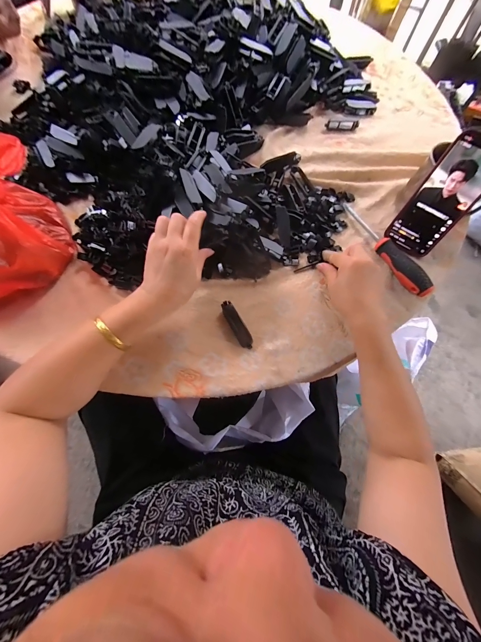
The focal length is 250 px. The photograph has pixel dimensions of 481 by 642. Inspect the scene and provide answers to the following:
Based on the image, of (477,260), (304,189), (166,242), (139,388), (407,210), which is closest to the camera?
(166,242)

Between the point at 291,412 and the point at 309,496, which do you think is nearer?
the point at 309,496

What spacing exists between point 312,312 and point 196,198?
9.35 inches

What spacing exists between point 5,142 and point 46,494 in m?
0.52

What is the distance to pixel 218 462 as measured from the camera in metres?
0.43

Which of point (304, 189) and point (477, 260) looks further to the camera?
point (477, 260)

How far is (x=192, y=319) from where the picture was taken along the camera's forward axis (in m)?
0.36

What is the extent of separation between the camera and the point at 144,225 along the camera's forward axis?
368 millimetres

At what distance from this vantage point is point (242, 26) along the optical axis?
0.44m

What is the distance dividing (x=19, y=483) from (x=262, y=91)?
0.69 m

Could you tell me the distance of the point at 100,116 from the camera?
417mm

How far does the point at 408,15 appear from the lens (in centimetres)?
130.1

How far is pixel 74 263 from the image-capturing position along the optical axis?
1.238 ft

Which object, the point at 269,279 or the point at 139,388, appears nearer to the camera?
the point at 139,388

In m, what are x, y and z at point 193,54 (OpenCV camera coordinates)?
(-0.085, -0.480, 0.441)

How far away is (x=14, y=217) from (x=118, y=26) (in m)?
0.45

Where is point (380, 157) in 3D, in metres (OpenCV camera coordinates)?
(0.271, -0.314, 0.473)

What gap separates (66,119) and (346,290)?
0.56 m

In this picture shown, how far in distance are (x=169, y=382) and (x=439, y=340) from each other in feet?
4.07

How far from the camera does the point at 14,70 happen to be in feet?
1.75

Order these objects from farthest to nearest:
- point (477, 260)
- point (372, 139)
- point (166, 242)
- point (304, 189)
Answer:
point (477, 260) > point (372, 139) > point (304, 189) > point (166, 242)

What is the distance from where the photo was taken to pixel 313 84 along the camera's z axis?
1.596ft

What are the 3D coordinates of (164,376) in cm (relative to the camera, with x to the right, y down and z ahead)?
(-10.4, 7.5, 33.5)
